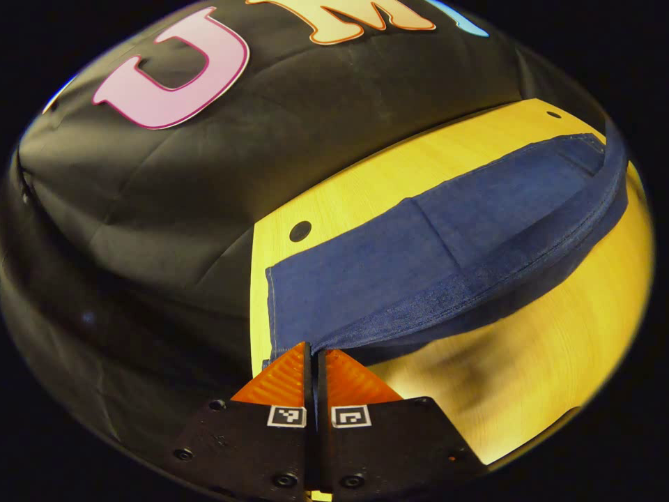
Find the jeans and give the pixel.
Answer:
431,258
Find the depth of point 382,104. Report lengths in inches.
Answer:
14.8 inches, roughly.
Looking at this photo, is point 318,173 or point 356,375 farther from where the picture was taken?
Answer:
Point 318,173 is the farther one.
